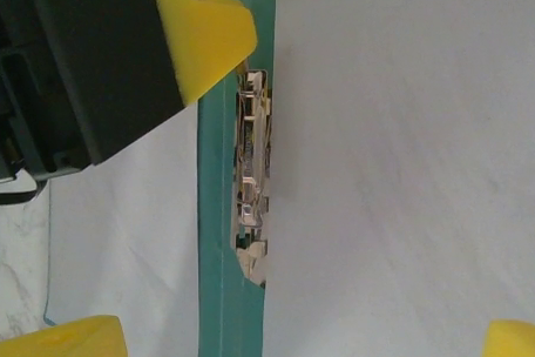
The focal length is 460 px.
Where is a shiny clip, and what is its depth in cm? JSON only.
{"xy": [251, 182], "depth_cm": 21.0}
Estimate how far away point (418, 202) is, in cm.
17.7
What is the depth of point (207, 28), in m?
0.15
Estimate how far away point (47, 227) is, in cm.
41.4
